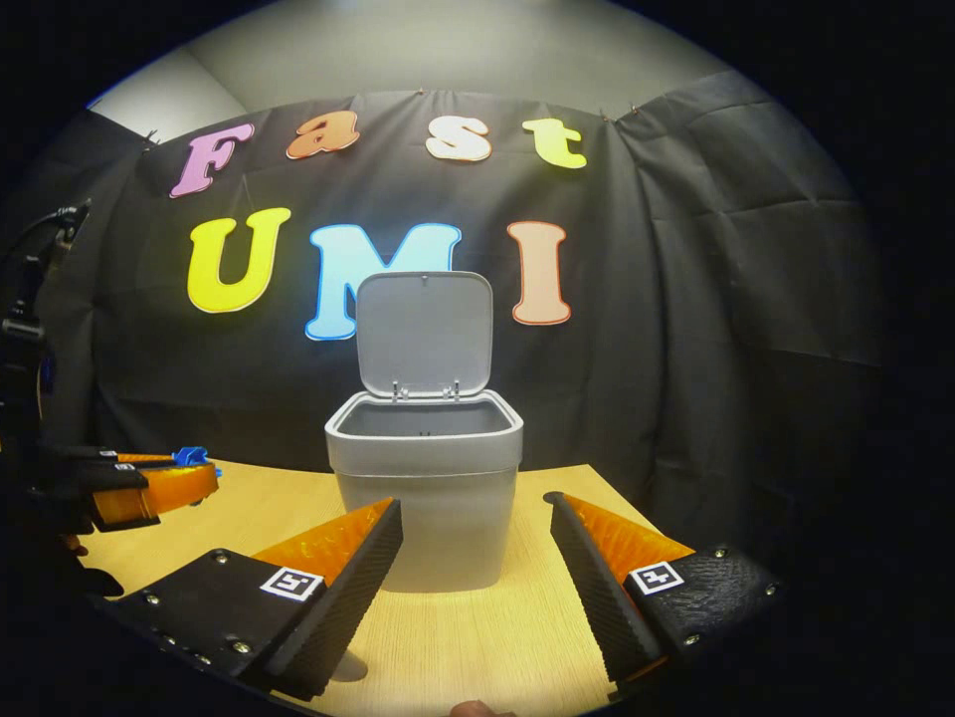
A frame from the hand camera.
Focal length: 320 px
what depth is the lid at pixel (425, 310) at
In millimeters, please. Roughly 430 millimeters.
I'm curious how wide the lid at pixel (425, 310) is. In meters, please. Looks like 0.193 meters.
